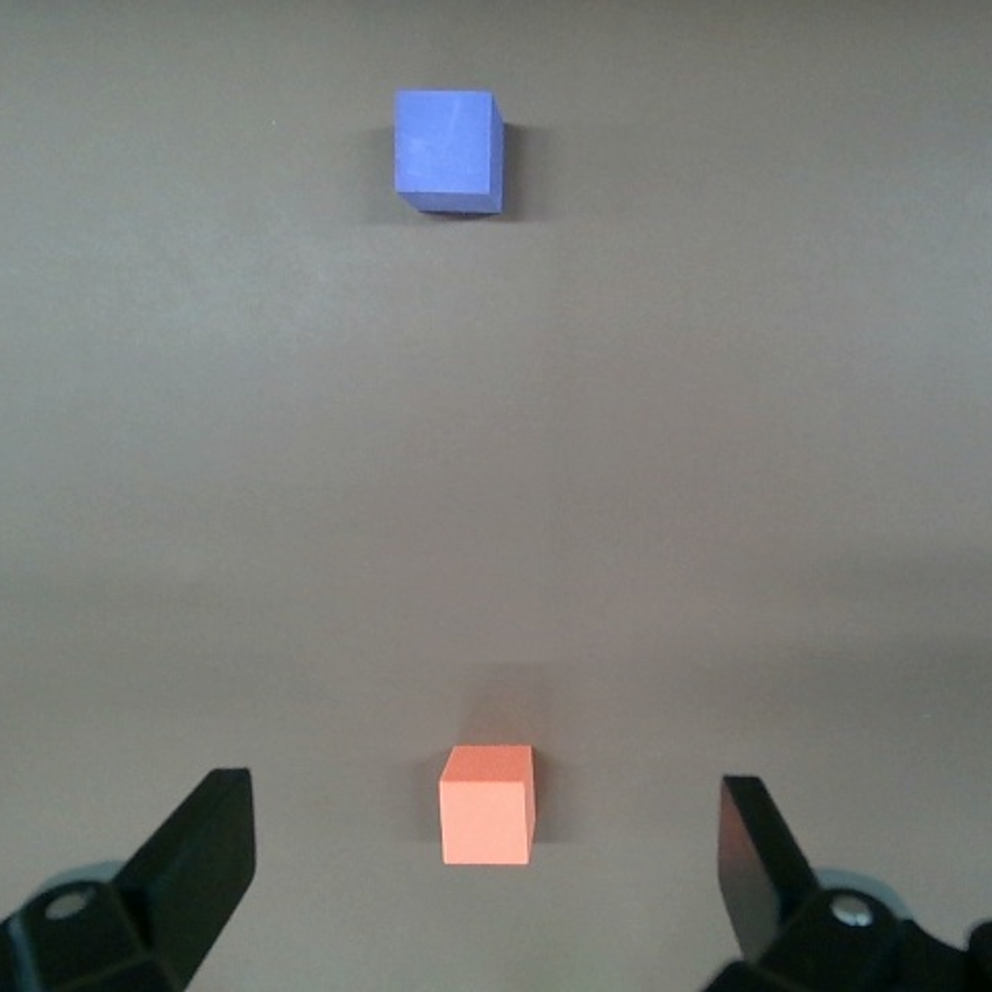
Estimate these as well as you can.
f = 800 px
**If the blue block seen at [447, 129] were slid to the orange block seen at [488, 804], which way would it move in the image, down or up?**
down

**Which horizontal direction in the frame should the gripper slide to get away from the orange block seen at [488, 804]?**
right

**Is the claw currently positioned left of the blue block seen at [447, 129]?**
no

